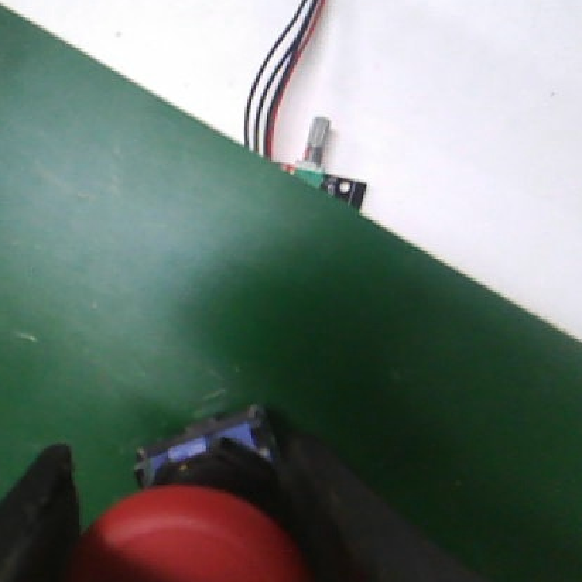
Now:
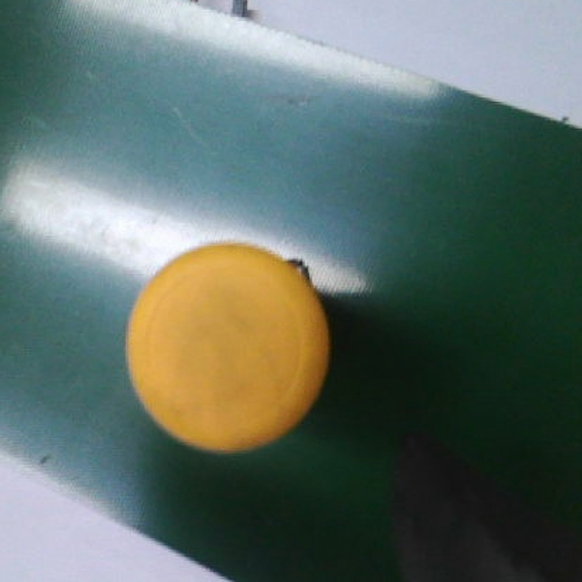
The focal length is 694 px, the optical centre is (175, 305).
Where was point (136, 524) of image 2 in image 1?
out of view
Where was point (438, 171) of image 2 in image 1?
[566, 444]
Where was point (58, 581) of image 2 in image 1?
out of view
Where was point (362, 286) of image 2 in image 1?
hidden
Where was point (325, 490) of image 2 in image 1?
out of view
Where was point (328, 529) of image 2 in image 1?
out of view
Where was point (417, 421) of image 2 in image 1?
out of view
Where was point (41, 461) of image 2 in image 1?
out of view
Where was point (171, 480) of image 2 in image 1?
out of view
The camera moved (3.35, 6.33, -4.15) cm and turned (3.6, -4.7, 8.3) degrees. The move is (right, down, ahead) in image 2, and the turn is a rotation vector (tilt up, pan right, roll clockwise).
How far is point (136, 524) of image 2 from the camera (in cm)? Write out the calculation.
Same point in image 1: out of view, so can't triangulate
Depth by eye ≈ 20.6 cm
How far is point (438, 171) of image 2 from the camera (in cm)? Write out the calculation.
Same point in image 1: (566, 444)
Lens distortion: small
Corrected for the turn = (566, 444) rotated by (-3.6, 4.7, -8.3) degrees = (671, 432)
Disparity in y = 432 - 171 = 261 px
Pixels from centre = 432 - 305 = 127 px
Depth = (focal length × move down - pixels from centre × move ahead) / disparity = (694 × 6.33 - 127 × (-4.15)) / 261 = (4393.02 - (-527.05)) / 261 = 4920.07 / 261 = 18.9 cm
